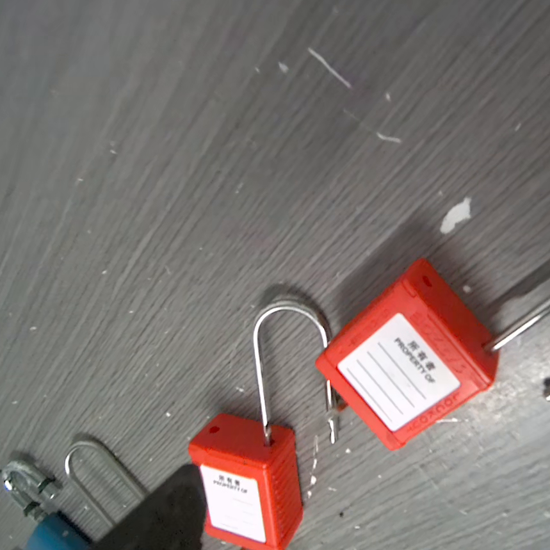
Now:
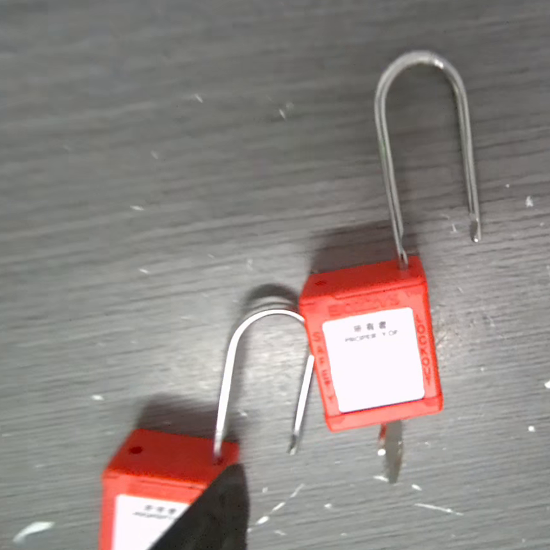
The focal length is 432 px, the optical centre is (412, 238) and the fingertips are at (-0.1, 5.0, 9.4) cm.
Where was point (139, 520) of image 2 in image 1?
[218, 487]
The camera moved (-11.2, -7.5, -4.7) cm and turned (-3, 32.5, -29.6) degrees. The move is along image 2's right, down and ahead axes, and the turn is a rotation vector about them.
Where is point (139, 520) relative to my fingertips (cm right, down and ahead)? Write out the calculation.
Same point in image 1: (218, 487)
Lens distortion: small
Without the rotation = (218, 487) rotated by (3, -32.5, 29.6) degrees = (-443, 325)
Disparity in x = -443 - 139 = -582 px
Pixels from centre = -443 - 412 = -855 px
Depth = (focal length * move right - pixels from centre * move ahead) / disparity = (432 * (-11.2) - (-855) * (-4.7)) / (-582) = (-4838.4 - 4018.5) / (-582) = -8856.9 / (-582) = 15.2 cm
Right of the camera ~ -9.6 cm
Down from the camera ~ 9.3 cm
Offset = (right, down, depth) - fingertips = (-9.6, 9.3, 15.2) - (-0.1, 5.0, 9.4) = (-9.5, 4.3, 5.8) cm
Between the fingers? no
